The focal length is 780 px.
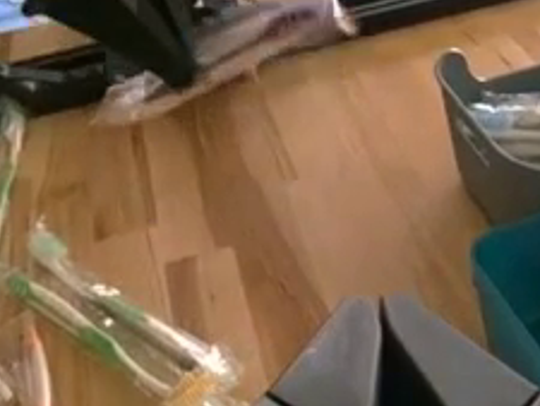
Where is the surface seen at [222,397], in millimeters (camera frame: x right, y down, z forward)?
(-24, 99, 399)

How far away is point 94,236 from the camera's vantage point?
52.5cm

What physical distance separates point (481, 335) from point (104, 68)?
397 mm

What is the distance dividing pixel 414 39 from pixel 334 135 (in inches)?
5.85

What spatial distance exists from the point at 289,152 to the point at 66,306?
0.193 m

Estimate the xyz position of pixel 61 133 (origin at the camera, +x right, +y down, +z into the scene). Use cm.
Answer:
(-16.7, -5.6, 63.4)

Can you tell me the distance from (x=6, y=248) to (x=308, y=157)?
0.707 ft

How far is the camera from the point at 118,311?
0.458 meters

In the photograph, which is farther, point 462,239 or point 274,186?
point 274,186

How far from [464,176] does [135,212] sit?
0.223 meters

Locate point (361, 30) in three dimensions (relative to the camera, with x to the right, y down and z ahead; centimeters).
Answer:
(8.2, -15.3, 68.1)

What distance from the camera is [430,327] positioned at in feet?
0.298

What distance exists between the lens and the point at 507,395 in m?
0.073

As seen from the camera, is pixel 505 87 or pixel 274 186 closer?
pixel 505 87

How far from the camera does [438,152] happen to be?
53.7 cm

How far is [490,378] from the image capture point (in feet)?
0.252

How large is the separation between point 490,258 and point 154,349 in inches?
7.48

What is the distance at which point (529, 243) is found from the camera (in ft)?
1.254

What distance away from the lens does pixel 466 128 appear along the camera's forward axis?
44.9 cm

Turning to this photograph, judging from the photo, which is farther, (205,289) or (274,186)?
(274,186)

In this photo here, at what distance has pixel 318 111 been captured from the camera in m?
0.599
